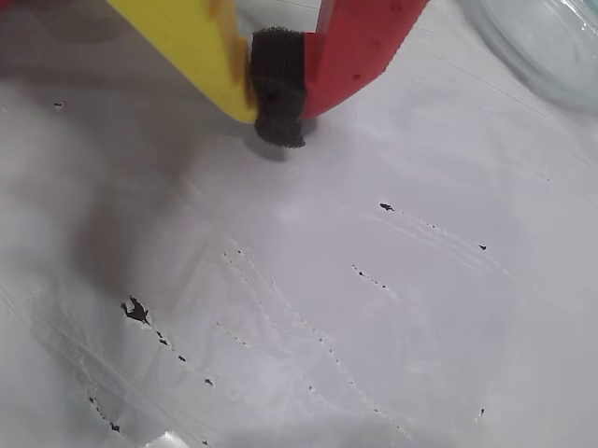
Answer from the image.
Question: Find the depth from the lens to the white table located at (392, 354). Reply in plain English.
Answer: Maybe 9 cm.

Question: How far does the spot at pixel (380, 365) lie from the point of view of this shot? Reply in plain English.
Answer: Maybe 8 cm.

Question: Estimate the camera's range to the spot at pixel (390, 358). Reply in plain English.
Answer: Around 9 cm.

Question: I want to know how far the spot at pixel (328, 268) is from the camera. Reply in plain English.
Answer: It's roughly 9 cm from the lens.

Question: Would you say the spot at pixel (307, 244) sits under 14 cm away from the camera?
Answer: yes

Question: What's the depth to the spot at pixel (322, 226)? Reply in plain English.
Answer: Looks like 9 cm.

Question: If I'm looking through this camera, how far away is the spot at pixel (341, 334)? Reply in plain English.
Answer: Estimated at 8 cm.

